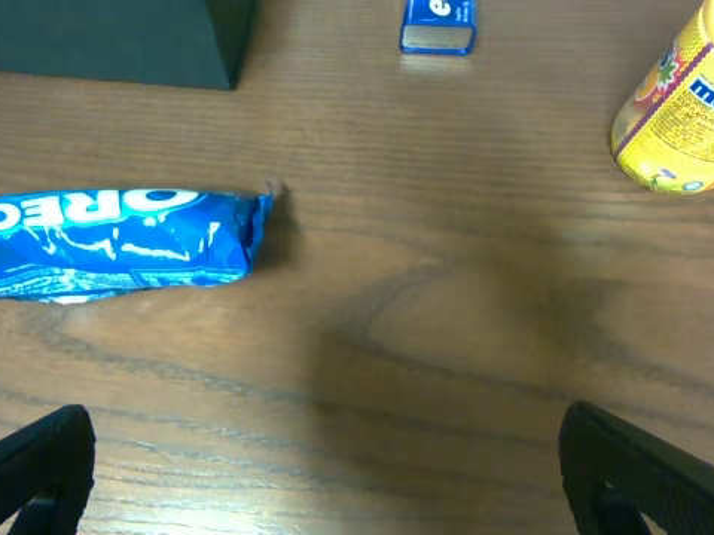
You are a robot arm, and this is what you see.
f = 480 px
[INFO] d(the Oreo pack seen at (x=49, y=244), the small blue packet seen at (x=439, y=24)): 8.3 inches.
[INFO] d(the spot at pixel (x=66, y=385), the spot at pixel (x=232, y=308)): 3.1 inches.
[INFO] d(the spot at pixel (x=441, y=369), the spot at pixel (x=76, y=161)): 8.2 inches.
[INFO] d(the spot at pixel (x=201, y=422), the spot at pixel (x=188, y=445)): 0.4 inches.
[INFO] the spot at pixel (x=201, y=422) depth: 7.6 inches.
